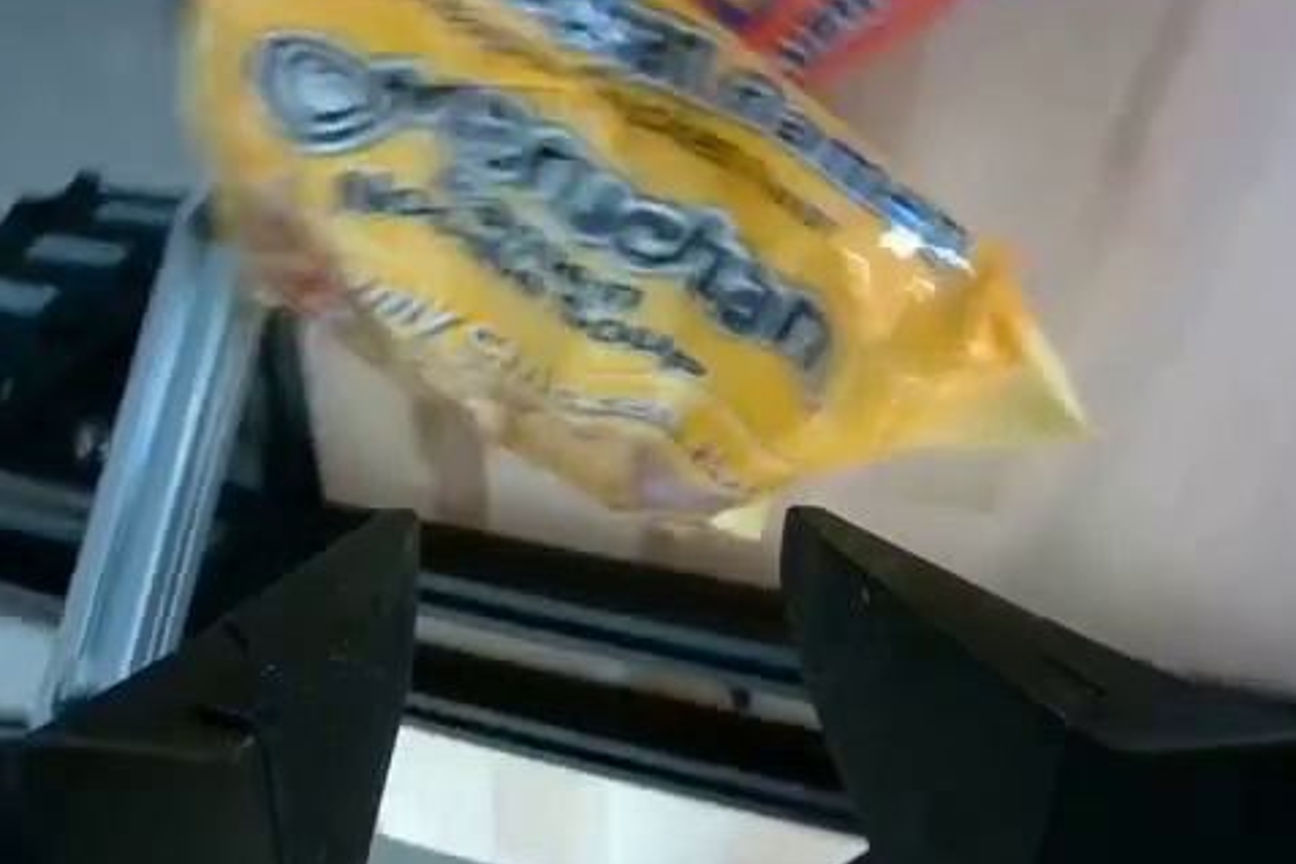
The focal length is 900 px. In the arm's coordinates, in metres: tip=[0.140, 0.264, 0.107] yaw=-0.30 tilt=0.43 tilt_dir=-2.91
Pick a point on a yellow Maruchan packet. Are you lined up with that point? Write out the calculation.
Yellow Maruchan packet: pixel (612, 245)
Spot straight below the gripper: (696, 398)
Gap right in the image ≈ -0.015 m
Gap up in the image ≈ 0.025 m
Image right, in the arm's axes = (cos(yaw), sin(yaw)) = (cos(-0.30), sin(-0.30)) = (0.955, -0.296)
Image up, in the arm's axes = (-sin(yaw), cos(yaw)) = (0.296, 0.955)
Move = gap right · image right + gap up · image up = -0.015 · (0.955, -0.296) + 0.025 · (0.296, 0.955) = (-0.007, 0.028) m
New position = tip + move = (0.140, 0.264) + (-0.007, 0.028) = (0.133, 0.292) m
Length of the move = √((-0.007)² + 0.028²) = 0.029 m
Lined up (within 0.02 m)? 0.029 ≥ 0.02, so no
